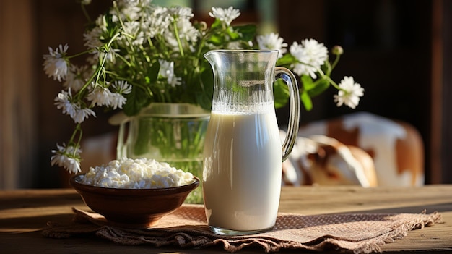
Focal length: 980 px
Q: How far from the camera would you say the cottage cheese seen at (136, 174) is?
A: ~4.4 feet
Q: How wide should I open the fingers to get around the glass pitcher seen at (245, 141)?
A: ~0.4 feet
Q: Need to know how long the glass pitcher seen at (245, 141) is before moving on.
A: ~0.8 feet
